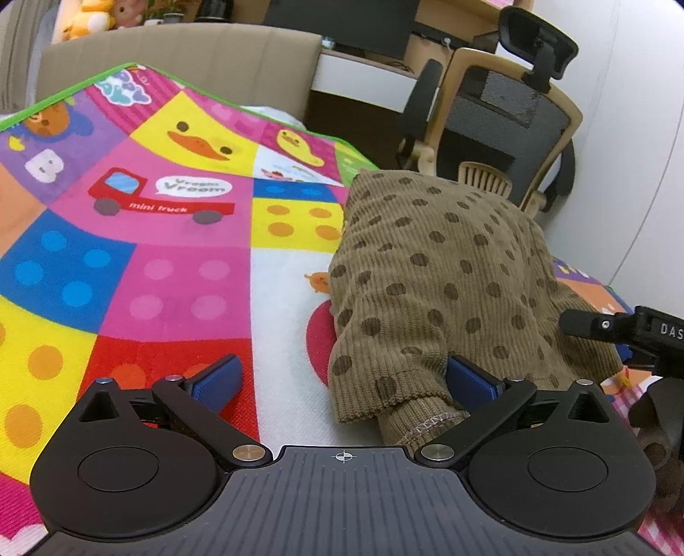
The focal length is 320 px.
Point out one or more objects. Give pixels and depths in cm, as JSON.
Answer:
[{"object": "office chair", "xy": [500, 115], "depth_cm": 76.2}, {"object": "ribbed cuff", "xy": [421, 421], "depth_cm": 11.1}, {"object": "beige headboard", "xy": [179, 56], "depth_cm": 85.2}, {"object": "colourful play mat", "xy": [162, 273], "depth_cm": 20.0}]

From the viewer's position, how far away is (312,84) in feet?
3.403

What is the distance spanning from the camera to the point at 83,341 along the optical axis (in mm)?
130

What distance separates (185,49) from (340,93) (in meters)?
0.638

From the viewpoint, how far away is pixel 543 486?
43 mm

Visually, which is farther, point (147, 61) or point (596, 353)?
point (147, 61)

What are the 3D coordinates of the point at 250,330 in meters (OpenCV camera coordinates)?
(-0.056, 0.028, 0.182)

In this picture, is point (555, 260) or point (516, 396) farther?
point (555, 260)

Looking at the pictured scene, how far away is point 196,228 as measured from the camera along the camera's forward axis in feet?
0.834

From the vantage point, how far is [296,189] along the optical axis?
0.373m

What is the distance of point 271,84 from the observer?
0.964 meters

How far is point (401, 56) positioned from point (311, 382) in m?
1.598

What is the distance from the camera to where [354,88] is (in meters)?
1.047

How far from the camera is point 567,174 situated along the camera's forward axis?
82.5cm

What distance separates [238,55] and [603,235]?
4.403ft

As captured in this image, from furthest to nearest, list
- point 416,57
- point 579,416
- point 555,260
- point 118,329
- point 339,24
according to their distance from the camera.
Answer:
point 416,57 → point 339,24 → point 555,260 → point 118,329 → point 579,416

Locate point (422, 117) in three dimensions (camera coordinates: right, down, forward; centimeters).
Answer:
(21.2, -45.3, 76.9)

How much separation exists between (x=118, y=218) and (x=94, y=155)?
0.110m
